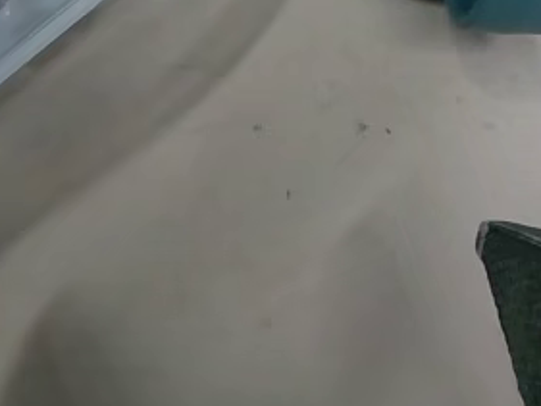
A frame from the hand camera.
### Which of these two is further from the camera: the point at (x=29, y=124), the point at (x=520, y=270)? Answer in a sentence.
Of the point at (x=29, y=124) and the point at (x=520, y=270), the one sitting further away is the point at (x=29, y=124).

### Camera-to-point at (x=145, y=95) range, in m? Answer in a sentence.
Relative to the camera, the point at (x=145, y=95) sits at a depth of 0.141 m.

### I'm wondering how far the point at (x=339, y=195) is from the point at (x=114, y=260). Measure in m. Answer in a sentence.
The 3D distance between the point at (x=114, y=260) and the point at (x=339, y=195) comes to 0.040 m.

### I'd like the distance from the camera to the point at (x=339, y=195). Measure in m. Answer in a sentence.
The distance between the lens and the point at (x=339, y=195) is 0.134 m.

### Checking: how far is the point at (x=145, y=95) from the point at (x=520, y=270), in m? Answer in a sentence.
The vector from the point at (x=145, y=95) to the point at (x=520, y=270) has a length of 0.073 m.

